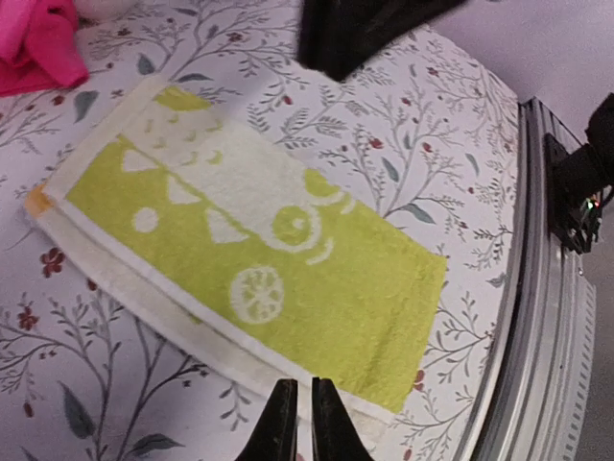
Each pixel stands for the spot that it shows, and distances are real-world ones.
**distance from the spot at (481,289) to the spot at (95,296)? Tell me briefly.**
Best guess: 26.5 cm.

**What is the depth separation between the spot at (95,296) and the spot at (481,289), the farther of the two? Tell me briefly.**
Looks like 8.0 cm.

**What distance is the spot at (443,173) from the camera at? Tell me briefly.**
About 26.9 cm.

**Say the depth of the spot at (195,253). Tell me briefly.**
The depth is 16.6 cm.

